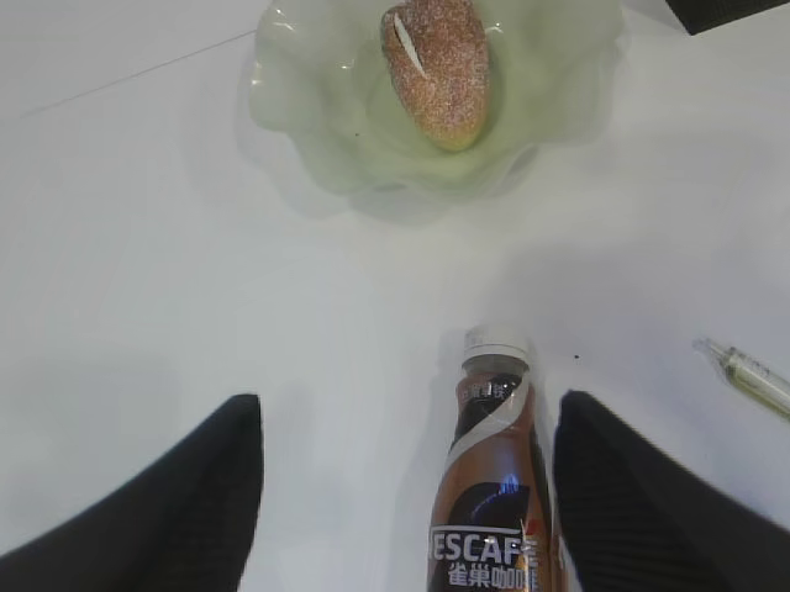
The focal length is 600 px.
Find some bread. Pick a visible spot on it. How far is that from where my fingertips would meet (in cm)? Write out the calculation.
Where the fingertips would meet: pixel (407, 435), depth: about 12.0 cm
Bread: pixel (435, 48), depth: about 34.2 cm
Forward = object depth - fingertip depth = 34.2 - 12.0 = 22.2 cm
Right of the fingertips: about 1.9 cm
Down from the fingertips: about -16.0 cm
Straight-line distance = sqrt(forward^2 + right^2 + down^2) = sqrt(22.2^2 + 1.9^2 + (-16.0)^2) = 27.4 cm
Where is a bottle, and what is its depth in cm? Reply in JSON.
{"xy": [489, 542], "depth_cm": 23.9}
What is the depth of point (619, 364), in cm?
31.4
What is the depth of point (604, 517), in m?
0.095
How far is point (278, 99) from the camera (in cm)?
36.8
